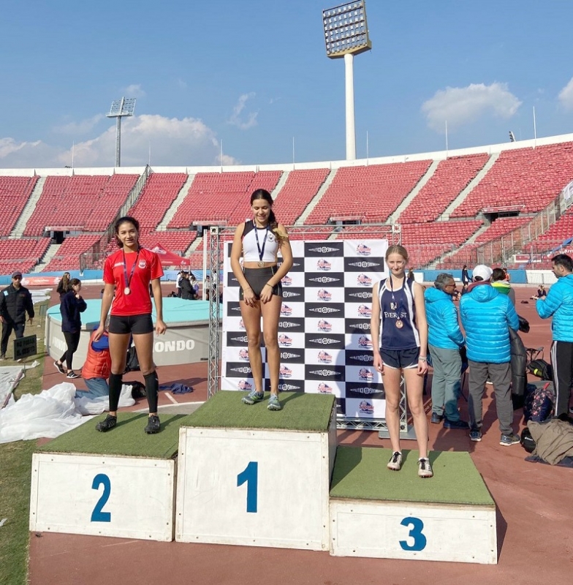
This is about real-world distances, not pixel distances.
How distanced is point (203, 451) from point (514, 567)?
6.97 ft

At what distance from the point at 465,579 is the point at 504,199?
118ft

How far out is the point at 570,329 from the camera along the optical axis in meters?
4.83

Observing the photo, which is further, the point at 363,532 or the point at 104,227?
the point at 104,227

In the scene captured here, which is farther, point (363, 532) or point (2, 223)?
point (2, 223)

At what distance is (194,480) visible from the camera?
126 inches

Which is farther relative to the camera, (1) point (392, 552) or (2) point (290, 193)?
(2) point (290, 193)

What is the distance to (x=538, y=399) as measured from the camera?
5125mm

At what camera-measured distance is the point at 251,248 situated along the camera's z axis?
3.88 m

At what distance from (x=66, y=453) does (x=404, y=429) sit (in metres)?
3.62

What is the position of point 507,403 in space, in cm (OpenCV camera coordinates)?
(234, 117, 484)

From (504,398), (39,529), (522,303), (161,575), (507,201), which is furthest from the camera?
(507,201)

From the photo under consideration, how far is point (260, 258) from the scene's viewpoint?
3850 millimetres

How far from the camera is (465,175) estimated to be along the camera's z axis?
39.0 m

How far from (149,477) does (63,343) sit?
21.8 feet

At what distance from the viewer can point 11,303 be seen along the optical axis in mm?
9414

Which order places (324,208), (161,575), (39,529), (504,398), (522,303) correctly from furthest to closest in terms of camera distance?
(324,208) → (522,303) → (504,398) → (39,529) → (161,575)

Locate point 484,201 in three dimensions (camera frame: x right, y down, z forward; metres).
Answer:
(15.26, -7.00, 35.12)

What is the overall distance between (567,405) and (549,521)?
76.0 inches

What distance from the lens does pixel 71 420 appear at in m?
5.45

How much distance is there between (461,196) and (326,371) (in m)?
35.3

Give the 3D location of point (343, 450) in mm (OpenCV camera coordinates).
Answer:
(486, 1333, 3865)

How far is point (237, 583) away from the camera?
2.73 metres
